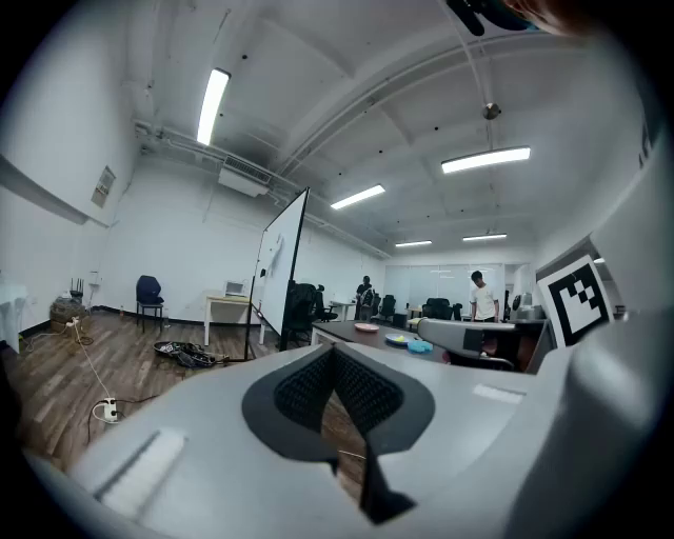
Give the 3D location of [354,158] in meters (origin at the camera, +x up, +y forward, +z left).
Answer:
(2.136, 2.723, -0.406)

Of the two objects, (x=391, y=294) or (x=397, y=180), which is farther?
(x=391, y=294)

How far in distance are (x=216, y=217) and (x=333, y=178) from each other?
2654mm

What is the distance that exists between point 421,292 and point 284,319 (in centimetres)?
557.4

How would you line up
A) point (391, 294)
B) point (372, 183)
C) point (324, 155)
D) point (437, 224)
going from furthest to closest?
point (391, 294)
point (437, 224)
point (372, 183)
point (324, 155)

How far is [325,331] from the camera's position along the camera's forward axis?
55.99 inches

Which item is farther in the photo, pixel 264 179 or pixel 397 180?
pixel 397 180

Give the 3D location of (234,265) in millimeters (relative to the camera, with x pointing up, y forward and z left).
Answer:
(33, 2912, 2015)

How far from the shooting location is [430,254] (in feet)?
17.382

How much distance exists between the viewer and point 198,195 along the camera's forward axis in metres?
2.355

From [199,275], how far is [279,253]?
258.0 cm

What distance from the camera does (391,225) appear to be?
5.488 m

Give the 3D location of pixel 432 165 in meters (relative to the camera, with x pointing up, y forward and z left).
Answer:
(2.018, 2.518, -1.954)

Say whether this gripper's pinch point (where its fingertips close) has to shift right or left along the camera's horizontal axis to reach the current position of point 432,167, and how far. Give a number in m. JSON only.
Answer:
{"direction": "right", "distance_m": 1.978}

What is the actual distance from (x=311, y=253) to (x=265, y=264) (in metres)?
2.892

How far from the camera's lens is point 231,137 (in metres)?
2.017

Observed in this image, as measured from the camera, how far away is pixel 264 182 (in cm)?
258.9

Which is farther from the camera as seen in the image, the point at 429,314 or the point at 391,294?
the point at 391,294

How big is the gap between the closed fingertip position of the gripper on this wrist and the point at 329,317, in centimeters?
393.5

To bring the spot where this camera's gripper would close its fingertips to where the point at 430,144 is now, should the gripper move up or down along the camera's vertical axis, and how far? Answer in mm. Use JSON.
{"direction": "up", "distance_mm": 2164}

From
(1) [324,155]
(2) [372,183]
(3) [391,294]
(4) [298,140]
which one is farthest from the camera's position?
(3) [391,294]

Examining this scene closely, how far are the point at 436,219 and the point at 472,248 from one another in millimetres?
1612

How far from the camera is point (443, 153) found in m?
2.141

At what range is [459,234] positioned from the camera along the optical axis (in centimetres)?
466.4

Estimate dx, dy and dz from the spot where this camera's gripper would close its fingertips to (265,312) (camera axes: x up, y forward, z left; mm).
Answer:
(-266, 946, 490)

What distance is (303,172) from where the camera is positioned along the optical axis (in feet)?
10.445

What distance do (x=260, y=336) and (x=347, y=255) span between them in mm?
3574
